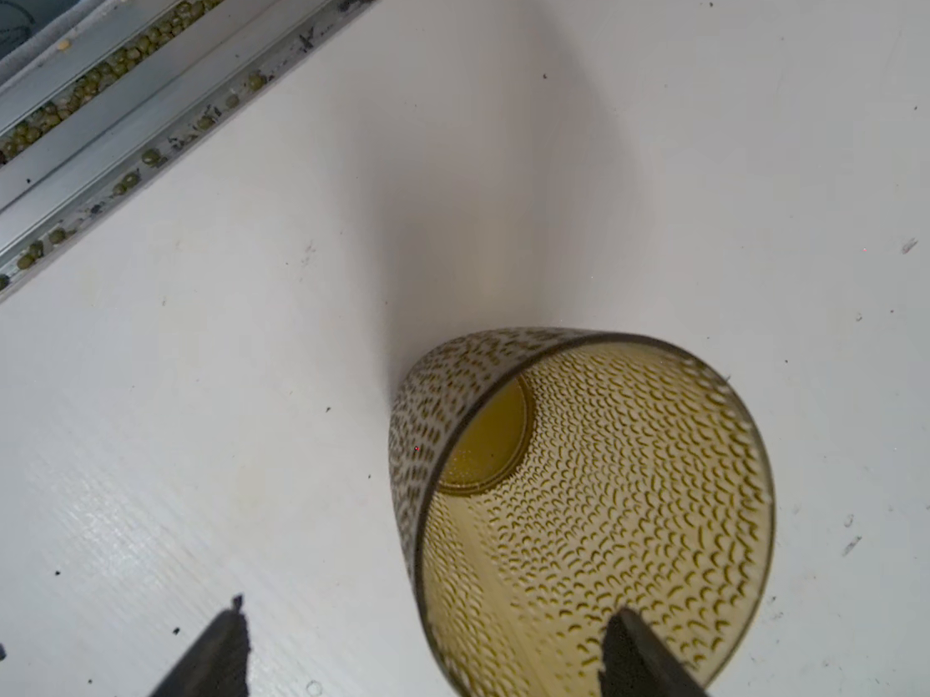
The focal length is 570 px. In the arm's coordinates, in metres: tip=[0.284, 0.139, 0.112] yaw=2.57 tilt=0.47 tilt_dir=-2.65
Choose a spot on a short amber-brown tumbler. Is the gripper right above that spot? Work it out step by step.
Short amber-brown tumbler: pixel (584, 500)
Going straight down, the gripper lands at: (409, 617)
Offset right in the picture ~ 0.065 m
Offset up in the picture ~ -0.005 m, after correcting for the viewing angle (in raw pixels, the point is above the landing spot)
Picture right, in the arm's axes = (cos(yaw), sin(yaw)) = (cos(2.57), sin(2.57)) = (-0.841, 0.541)
Picture up, in the arm's axes = (-sin(yaw), cos(yaw)) = (-0.541, -0.841)
Move = offset right * picture right + offset up * picture up = 0.065 * (-0.841, 0.541) + (-0.005) * (-0.541, -0.841) = (-0.052, 0.039) m
New position = tip + move = (0.284, 0.139) + (-0.052, 0.039) = (0.232, 0.178) m
Distance to move = sqrt((-0.052)**2 + 0.039**2) = 0.065 m
Lined up (within 0.02 m)? 0.065 >= 0.02, so no
